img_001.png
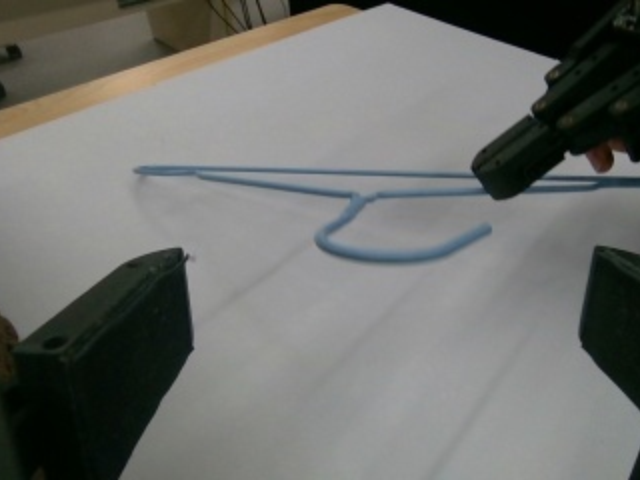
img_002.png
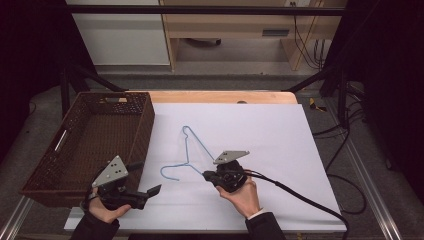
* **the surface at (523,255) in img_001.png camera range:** 29.7 centimeters
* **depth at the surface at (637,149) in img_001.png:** 21.1 centimeters
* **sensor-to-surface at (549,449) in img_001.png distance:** 20.7 centimeters
